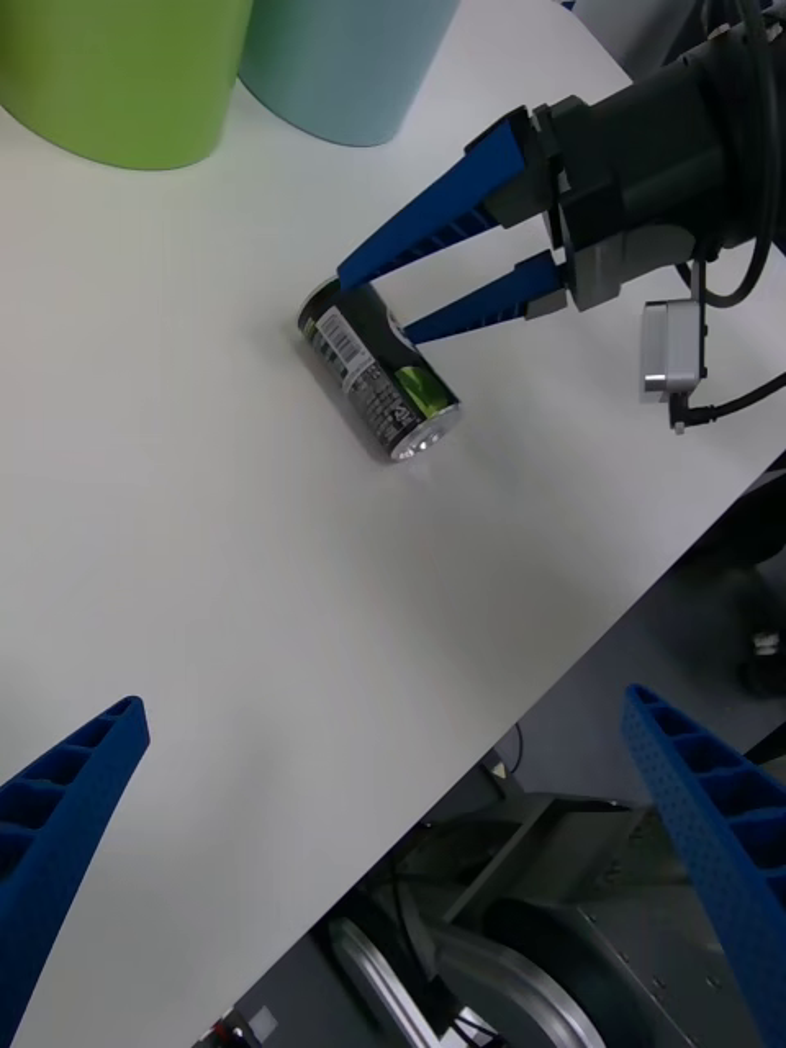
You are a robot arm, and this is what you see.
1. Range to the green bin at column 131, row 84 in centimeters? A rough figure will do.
36
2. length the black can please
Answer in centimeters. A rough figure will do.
11
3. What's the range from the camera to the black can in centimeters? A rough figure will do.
36
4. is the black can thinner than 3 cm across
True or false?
False
